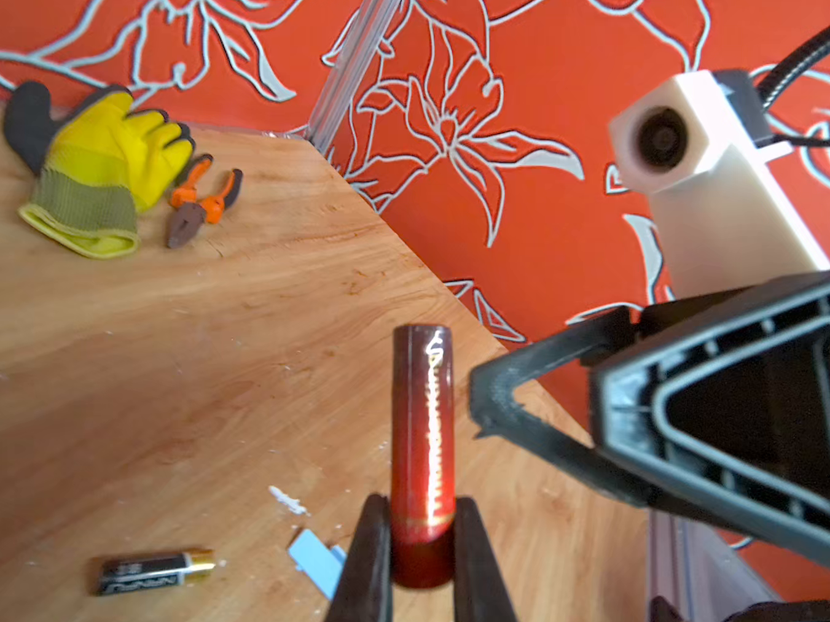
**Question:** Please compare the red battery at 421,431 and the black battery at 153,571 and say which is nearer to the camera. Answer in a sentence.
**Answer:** Out of the red battery at 421,431 and the black battery at 153,571, closest to the camera is the red battery.

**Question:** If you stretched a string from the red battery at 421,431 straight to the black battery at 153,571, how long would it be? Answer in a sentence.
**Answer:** In the real scene, the red battery at 421,431 and the black battery at 153,571 are separated by 8in, point to point.

